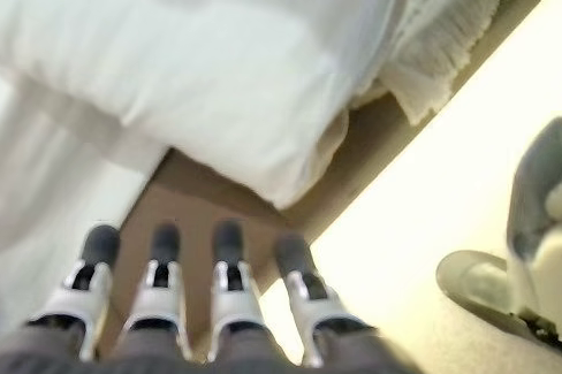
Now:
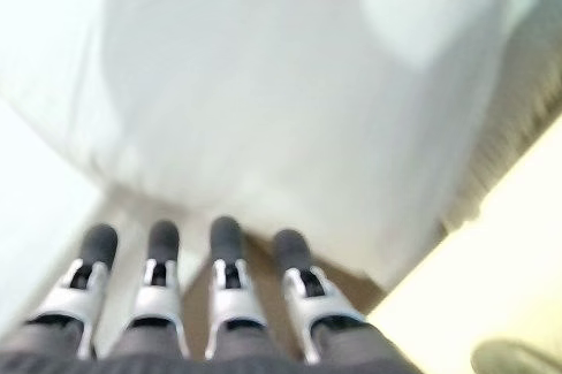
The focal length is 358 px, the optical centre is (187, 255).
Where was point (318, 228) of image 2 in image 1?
[229, 102]
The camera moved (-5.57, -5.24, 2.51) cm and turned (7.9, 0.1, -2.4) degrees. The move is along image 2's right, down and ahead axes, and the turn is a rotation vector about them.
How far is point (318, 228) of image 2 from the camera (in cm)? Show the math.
Match in image 1: (229, 102)
Lens distortion: small
Without the rotation = (229, 102) rotated by (-7.9, -0.1, 2.4) degrees = (231, 159)
Parallax in x = 231 - 318 = -87 px
Pixels from centre = 231 - 187 = 44 px
Depth = (focal length * move right - pixels from centre * move ahead) / parallax = (358 * (-5.57) - 44 * 2.51) / (-87) = (-1994.06 - 110.44) / (-87) = -2104.5 / (-87) = 24.2 cm
